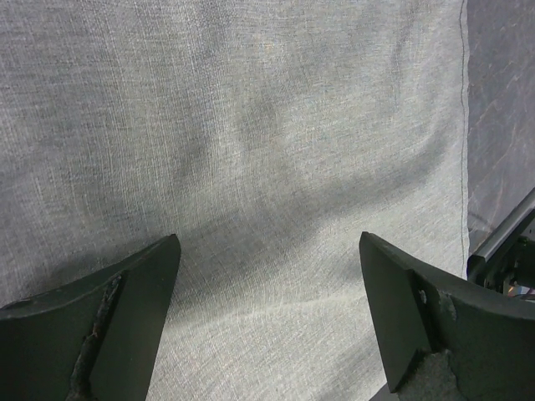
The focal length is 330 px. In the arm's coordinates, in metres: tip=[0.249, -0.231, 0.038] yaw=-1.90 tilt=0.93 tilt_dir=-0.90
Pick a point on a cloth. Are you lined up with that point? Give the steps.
Cloth: at (266, 131)
Where the gripper would land if lowered vertically: (235, 230)
Error right in the image ≈ 0.018 m
Error up in the image ≈ 0.052 m
Image right, in the arm's axes = (cos(yaw), sin(yaw)) = (cos(-1.90), sin(-1.90)) = (-0.323, -0.946)
Image up, in the arm's axes = (-sin(yaw), cos(yaw)) = (0.946, -0.323)
Move = error right × image right + error up × image up = 0.018 × (-0.323, -0.946) + 0.052 × (0.946, -0.323) = (0.043, -0.034) m
Goal = tip + move = (0.249, -0.231) + (0.043, -0.034) = (0.292, -0.265) m
Distance to move = √(0.043² + (-0.034)²) = 0.055 m
Lined up (within 0.02 m)? 0.055 ≥ 0.02, so no
